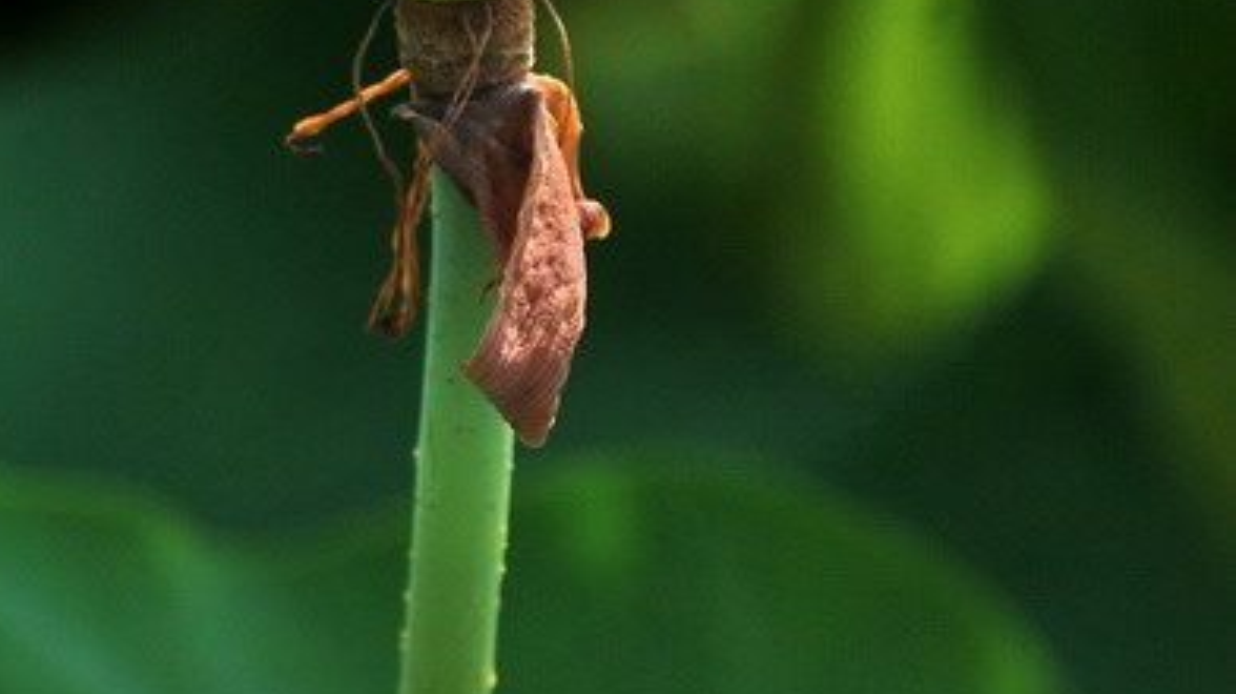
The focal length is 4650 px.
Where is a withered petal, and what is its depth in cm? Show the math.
Pixel: (537, 294)
Endpoints: (521, 440), (543, 102)
Size in the image = √((543 − 521)² + (440 − 102)²) = 339 px
Physical size ≈ 4.5 cm
Distance = focal length × physical size ÷ size in the image = 4650 × 4.5 ÷ 339 = 61.7 cm
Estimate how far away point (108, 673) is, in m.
0.955
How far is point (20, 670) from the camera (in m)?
0.939
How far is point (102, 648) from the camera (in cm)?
95.7
